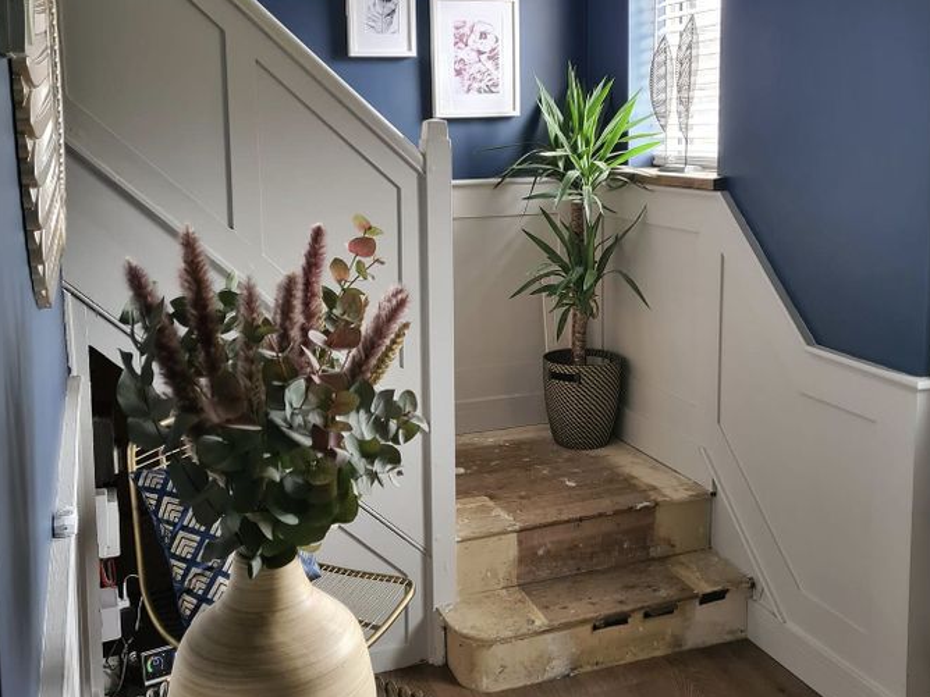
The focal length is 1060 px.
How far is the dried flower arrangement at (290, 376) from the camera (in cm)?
89.1
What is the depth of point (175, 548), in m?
2.533
